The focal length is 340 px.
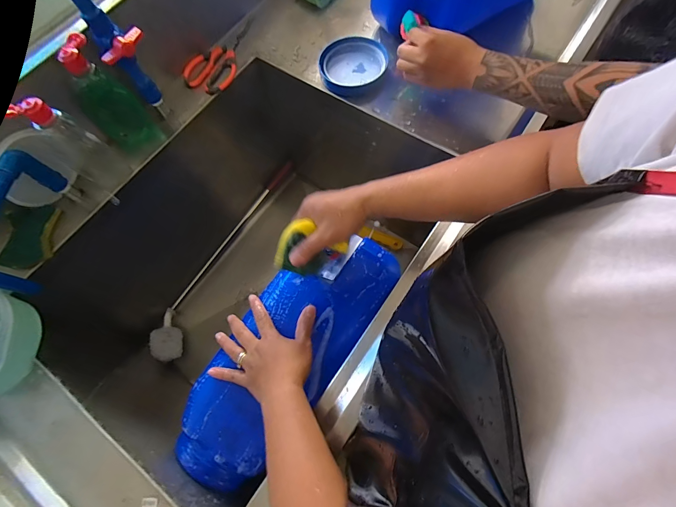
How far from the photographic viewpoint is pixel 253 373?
42.7cm

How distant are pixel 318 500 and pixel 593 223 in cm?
28.3

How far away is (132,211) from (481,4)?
864 mm

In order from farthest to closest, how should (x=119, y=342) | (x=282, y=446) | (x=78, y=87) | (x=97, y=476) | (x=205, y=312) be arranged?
(x=205, y=312) > (x=119, y=342) > (x=78, y=87) > (x=97, y=476) > (x=282, y=446)

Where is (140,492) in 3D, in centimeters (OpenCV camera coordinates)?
(-22.9, 27.7, 39.2)

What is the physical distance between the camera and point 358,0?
2.584 ft

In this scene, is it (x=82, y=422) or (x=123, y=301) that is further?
(x=123, y=301)

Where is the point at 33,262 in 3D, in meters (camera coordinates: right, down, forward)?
(-0.454, 0.013, 0.503)

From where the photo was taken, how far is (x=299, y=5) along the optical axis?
693 millimetres

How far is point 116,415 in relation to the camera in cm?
48.2

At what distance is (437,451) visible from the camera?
0.575ft

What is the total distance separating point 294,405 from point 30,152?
0.49 m

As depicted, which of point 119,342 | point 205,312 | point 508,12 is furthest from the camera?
point 205,312

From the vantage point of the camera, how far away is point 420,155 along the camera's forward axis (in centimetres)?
57.6

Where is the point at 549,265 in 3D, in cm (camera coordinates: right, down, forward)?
(10.2, 0.6, 16.3)

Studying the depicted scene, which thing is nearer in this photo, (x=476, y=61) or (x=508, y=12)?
(x=476, y=61)

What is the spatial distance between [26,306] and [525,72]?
76.1 cm

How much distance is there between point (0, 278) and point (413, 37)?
2.173 ft

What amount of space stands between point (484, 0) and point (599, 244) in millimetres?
703

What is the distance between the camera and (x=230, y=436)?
459 millimetres

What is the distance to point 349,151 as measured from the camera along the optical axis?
29.27 inches

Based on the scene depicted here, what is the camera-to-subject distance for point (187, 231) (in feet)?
2.93

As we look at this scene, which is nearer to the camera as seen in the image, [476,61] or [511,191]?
[511,191]
